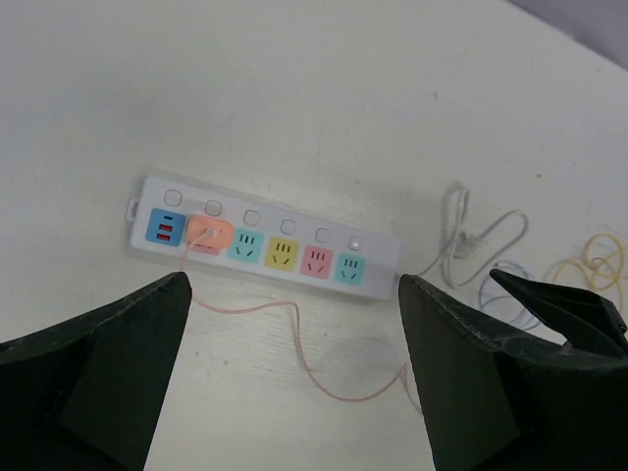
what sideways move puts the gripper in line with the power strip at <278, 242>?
1.1 in left.
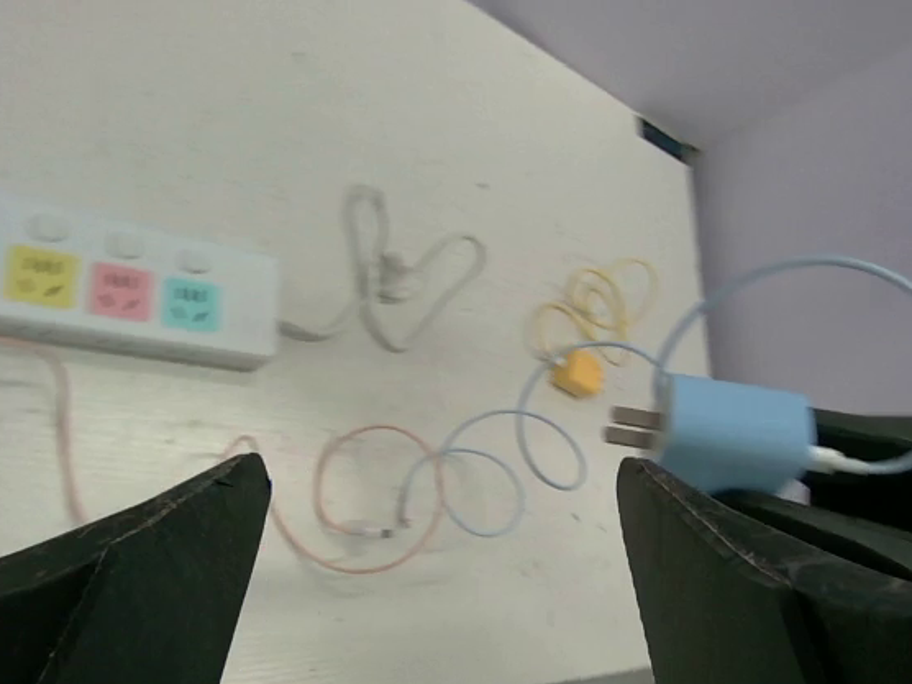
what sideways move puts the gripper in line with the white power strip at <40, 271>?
9.5 in left.
